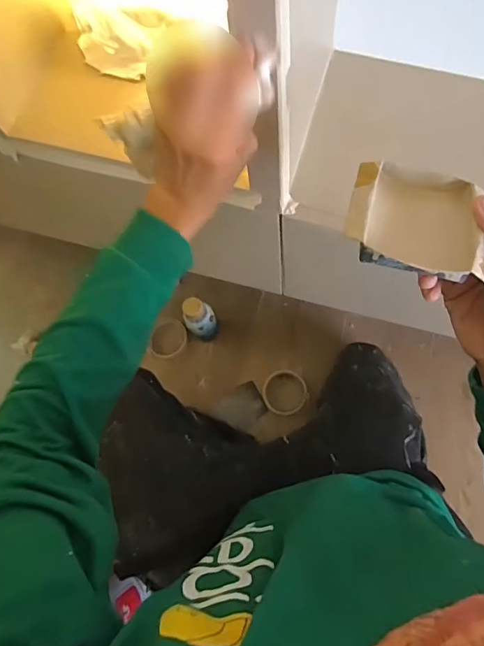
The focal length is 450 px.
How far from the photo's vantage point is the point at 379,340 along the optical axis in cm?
100.9

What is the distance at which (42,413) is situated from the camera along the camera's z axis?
14.06 inches

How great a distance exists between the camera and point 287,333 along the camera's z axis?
1.00m

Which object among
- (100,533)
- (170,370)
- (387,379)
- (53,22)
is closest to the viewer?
(100,533)

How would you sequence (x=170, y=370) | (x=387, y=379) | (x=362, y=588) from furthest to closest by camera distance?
(x=170, y=370)
(x=387, y=379)
(x=362, y=588)

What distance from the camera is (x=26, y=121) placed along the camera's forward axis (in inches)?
23.42

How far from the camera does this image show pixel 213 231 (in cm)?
83.2

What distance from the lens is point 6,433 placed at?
0.35 meters

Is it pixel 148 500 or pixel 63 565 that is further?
pixel 148 500

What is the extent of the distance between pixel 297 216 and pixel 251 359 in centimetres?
49.0

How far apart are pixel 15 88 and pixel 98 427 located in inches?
17.90

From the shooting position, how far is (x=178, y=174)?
1.197ft

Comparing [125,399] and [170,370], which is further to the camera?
[170,370]

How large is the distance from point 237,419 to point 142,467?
0.41 meters

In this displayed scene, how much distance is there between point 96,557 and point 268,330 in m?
0.72

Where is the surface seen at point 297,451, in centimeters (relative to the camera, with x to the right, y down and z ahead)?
(8.9, 18.6, 67.9)

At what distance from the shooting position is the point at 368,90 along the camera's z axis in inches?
22.88

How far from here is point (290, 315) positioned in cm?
100.8

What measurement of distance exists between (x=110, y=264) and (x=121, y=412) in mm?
292

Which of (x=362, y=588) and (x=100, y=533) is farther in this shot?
(x=100, y=533)

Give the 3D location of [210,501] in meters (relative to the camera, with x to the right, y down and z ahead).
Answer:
(-0.035, 0.232, 0.625)

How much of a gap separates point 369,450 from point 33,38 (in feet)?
2.36

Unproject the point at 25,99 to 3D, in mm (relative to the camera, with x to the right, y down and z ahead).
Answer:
(-274, -290, 590)
